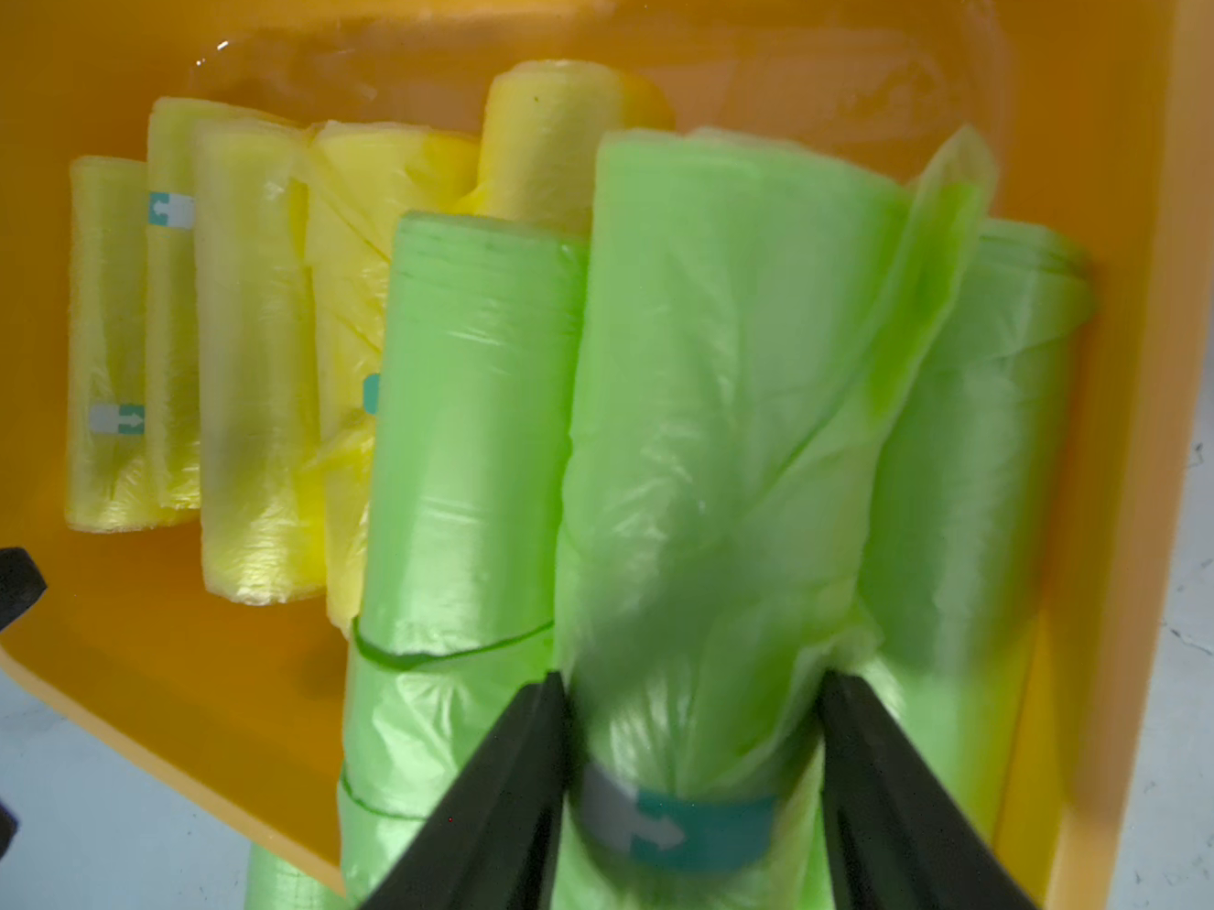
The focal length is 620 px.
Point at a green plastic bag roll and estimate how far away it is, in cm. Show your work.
Pixel: (487, 281)
Opposite edges: (449, 654), (494, 220)
Span in pixels = √((494 - 449)² + (654 - 220)²) = 436 px
Physical span ≈ 6.9 cm
Distance from the camera = focal length × physical span / span in pixels = 620 × 6.9 / 436 = 9.8 cm
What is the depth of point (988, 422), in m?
0.101
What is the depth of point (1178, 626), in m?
0.147
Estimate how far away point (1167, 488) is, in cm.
8.7
